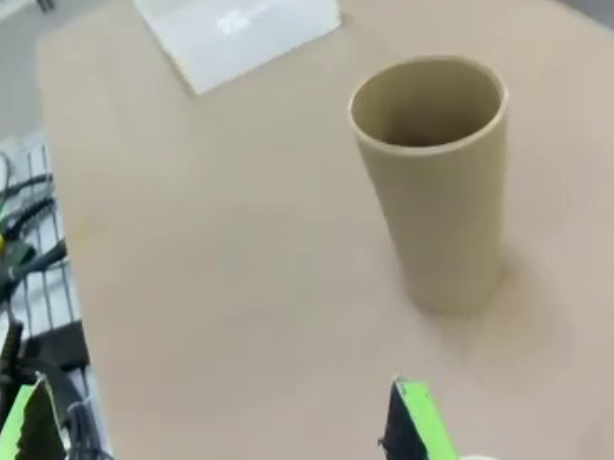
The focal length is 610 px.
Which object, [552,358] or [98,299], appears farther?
[98,299]

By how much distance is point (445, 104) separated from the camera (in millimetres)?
352

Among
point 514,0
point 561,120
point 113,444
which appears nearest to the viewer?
point 113,444

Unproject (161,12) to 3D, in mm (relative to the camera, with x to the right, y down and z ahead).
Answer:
(-210, -325, 849)

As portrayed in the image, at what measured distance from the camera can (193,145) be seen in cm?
61.3

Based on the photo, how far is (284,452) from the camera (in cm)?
37.0

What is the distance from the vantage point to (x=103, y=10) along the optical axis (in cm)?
94.5

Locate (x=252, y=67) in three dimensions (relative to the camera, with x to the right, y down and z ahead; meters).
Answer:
(-0.060, -0.187, 0.684)

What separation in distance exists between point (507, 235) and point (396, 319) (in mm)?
107

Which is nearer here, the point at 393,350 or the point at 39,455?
the point at 39,455

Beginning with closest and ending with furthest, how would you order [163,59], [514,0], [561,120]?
[561,120]
[514,0]
[163,59]

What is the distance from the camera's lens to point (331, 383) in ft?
1.297

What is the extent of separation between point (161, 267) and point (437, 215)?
0.266 m

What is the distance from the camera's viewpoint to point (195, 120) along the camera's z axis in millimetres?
641

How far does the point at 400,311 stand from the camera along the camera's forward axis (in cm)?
42.1

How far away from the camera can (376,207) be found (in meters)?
0.492

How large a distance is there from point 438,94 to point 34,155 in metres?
0.794

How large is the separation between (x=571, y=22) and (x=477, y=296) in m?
0.375

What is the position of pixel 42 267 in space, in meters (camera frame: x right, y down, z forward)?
(-0.341, 0.051, 0.737)

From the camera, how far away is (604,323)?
371mm

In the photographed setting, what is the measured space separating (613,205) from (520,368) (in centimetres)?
15.7

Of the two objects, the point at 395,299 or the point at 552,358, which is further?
the point at 395,299

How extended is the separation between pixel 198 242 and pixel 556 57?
39.1 centimetres
